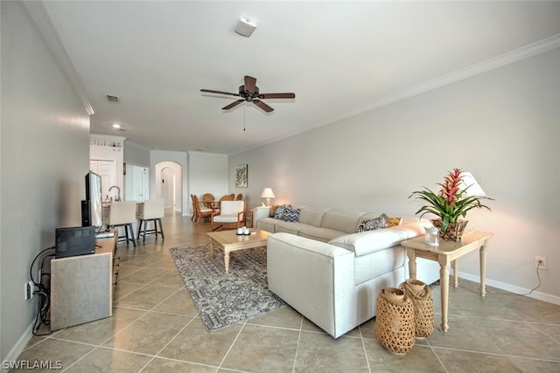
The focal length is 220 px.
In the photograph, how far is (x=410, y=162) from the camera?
3.32 meters

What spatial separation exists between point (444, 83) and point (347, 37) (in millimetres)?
1732

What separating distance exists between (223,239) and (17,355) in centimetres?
200

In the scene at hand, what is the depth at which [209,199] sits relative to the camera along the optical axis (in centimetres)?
884

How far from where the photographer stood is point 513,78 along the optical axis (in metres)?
2.46

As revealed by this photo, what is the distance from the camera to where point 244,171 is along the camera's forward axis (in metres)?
8.16

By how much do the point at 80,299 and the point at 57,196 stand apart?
46.2 inches

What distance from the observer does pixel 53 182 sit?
226 centimetres

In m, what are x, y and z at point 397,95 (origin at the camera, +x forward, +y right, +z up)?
(3.43, 1.81, 1.40)

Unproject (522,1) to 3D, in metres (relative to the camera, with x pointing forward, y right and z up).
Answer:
(1.75, 1.90, 1.45)

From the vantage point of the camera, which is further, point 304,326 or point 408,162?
point 408,162

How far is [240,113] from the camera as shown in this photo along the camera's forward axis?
4.32m

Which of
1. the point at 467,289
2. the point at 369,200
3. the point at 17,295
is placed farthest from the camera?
the point at 369,200

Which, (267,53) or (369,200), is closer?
(267,53)

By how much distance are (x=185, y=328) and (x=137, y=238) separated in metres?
3.68

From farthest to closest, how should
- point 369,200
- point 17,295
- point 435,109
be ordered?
point 369,200 > point 435,109 > point 17,295

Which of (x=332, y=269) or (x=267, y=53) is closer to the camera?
(x=332, y=269)

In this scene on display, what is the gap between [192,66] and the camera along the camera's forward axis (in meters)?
2.64

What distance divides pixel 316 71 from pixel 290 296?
102 inches

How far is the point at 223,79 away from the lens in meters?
2.94

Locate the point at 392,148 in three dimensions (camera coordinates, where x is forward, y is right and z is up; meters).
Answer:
(3.56, 1.79, 0.61)

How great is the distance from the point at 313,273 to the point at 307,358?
548 mm

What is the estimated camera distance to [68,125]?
2.76m
